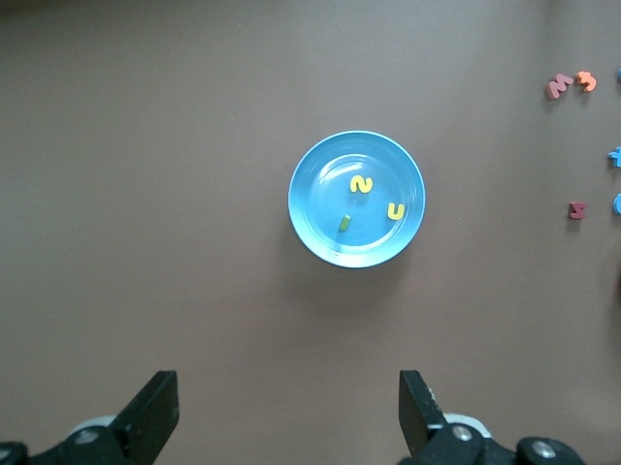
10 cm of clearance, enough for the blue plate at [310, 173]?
no

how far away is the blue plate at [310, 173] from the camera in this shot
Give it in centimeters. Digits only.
54.6

